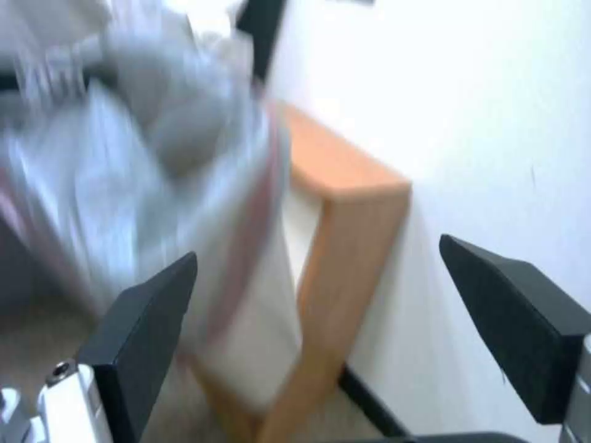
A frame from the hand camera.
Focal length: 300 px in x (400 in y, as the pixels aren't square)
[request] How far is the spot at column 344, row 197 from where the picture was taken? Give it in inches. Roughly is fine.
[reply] About 16 inches
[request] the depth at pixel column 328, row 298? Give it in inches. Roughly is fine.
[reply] About 20 inches
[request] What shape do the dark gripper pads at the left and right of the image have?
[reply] The gripper pads are blocky, with flat faces and angular edges.
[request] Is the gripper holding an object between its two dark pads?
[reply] No, there is nothing held between the two pads.
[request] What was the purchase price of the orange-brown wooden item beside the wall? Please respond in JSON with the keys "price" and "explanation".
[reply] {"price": null, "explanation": "The photo does not show what the wooden item cost, so its price cannot be determined."}
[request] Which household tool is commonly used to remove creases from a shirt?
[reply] A clothes iron
